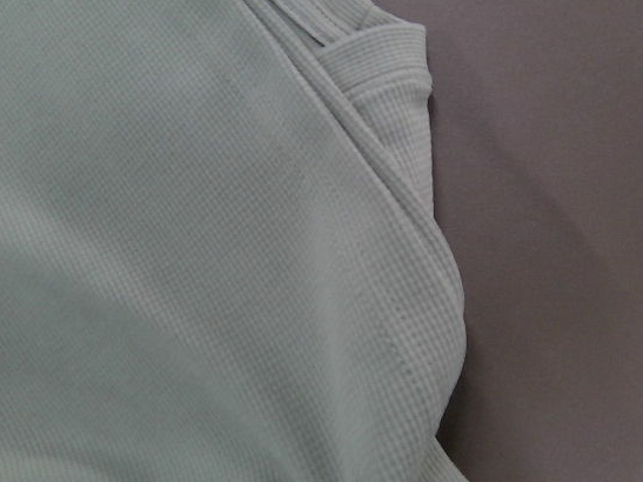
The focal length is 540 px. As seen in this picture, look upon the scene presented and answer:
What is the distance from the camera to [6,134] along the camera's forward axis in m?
0.209

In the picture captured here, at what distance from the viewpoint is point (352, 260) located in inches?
6.39

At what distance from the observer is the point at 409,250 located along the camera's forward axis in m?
0.157

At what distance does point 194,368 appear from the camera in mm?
182

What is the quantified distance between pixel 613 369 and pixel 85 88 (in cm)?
21.0

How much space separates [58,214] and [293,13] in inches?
4.39

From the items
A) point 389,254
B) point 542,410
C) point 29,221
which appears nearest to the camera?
point 389,254

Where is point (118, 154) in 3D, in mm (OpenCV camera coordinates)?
(-74, -31, 199)

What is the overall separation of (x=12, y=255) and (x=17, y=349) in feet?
0.111

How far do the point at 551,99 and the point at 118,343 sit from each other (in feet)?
0.558

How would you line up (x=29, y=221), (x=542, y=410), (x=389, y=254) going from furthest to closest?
(x=29, y=221)
(x=542, y=410)
(x=389, y=254)

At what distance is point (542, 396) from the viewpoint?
178mm

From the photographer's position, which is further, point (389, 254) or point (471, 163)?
point (471, 163)

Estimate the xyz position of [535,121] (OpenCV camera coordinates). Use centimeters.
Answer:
(7.2, -4.0, 18.1)

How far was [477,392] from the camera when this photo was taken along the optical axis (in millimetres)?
182

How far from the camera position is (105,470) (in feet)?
0.620

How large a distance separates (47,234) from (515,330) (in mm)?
167

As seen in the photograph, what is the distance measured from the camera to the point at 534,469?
17.8 centimetres

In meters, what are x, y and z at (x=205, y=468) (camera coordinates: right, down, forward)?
(-0.039, 0.076, 0.182)

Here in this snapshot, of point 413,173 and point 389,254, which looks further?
point 413,173

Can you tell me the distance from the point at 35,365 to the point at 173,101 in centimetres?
10.6

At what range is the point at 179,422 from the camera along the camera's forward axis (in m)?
0.186

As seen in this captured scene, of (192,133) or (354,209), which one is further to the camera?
(192,133)
